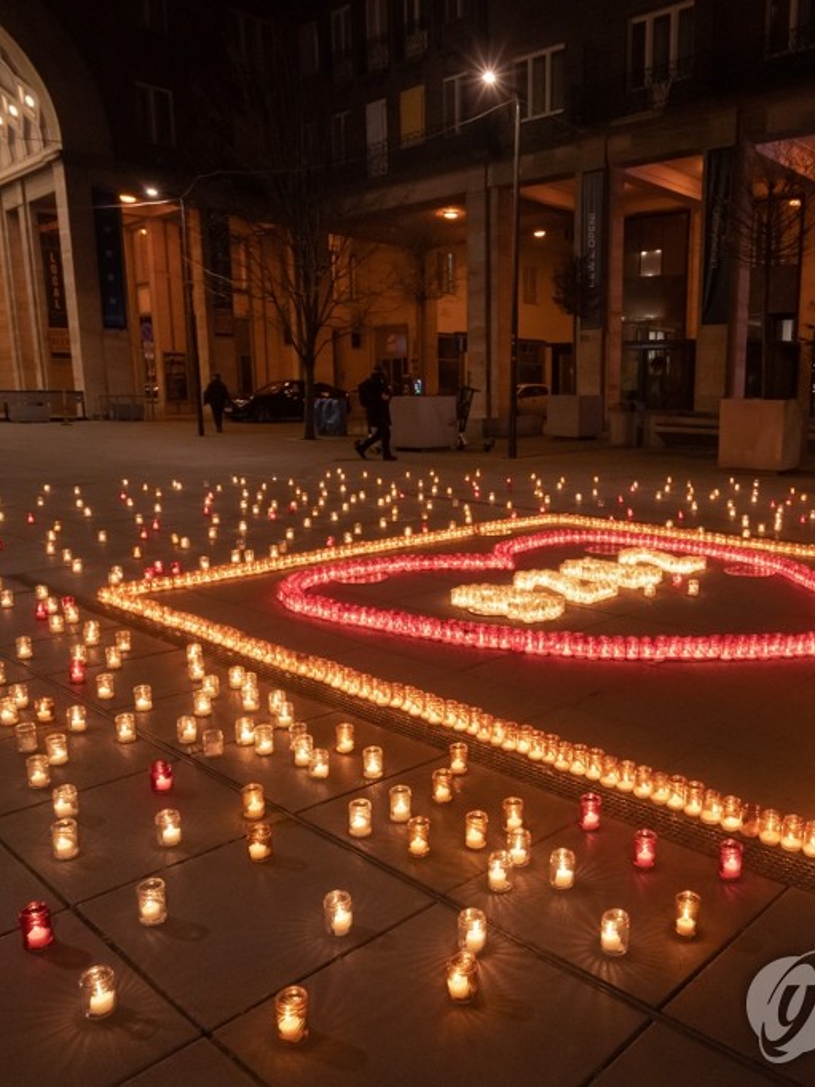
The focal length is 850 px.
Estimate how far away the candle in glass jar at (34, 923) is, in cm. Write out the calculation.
Opposite edges: (33, 900), (39, 951)
Real span ≈ 17.1 cm
Span in pixels = √((39 - 33)² + (951 - 900)²) = 51 px
Distance from the camera = focal length × real span / span in pixels = 850 × 17.1 / 51 = 285.0 cm
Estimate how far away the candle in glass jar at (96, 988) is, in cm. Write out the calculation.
Opposite edges: (96, 964), (101, 1019)
Real span ≈ 16.5 cm
Span in pixels = √((101 - 96)² + (1019 - 964)²) = 55 px
Distance from the camera = focal length × real span / span in pixels = 850 × 16.5 / 55 = 255.0 cm
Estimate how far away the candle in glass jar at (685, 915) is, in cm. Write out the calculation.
Opposite edges: (689, 890), (685, 939)
Real span ≈ 16.7 cm
Span in pixels = √((689 - 685)² + (939 - 890)²) = 49 px
Distance from the camera = focal length × real span / span in pixels = 850 × 16.7 / 49 = 289.7 cm
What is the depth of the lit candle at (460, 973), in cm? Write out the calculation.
Opposite edges: (463, 950), (460, 1003)
Real span ≈ 16.1 cm
Span in pixels = √((463 - 460)² + (1003 - 950)²) = 53 px
Distance from the camera = focal length × real span / span in pixels = 850 × 16.1 / 53 = 258.2 cm
